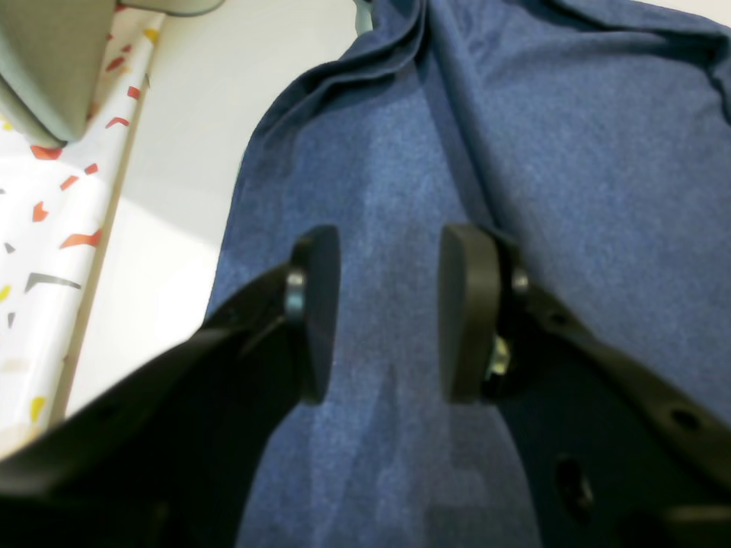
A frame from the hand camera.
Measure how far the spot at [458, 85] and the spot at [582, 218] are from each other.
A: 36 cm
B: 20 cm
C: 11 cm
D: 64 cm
C
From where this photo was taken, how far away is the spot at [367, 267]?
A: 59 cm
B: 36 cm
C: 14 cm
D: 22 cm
D
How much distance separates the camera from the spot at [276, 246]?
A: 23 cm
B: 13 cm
A
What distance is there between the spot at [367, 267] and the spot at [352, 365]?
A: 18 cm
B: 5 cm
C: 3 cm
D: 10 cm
B
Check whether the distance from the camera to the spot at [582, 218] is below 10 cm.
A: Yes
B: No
B
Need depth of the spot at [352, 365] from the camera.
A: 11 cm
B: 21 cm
B
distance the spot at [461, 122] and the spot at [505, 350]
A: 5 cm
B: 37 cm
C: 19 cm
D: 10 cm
C
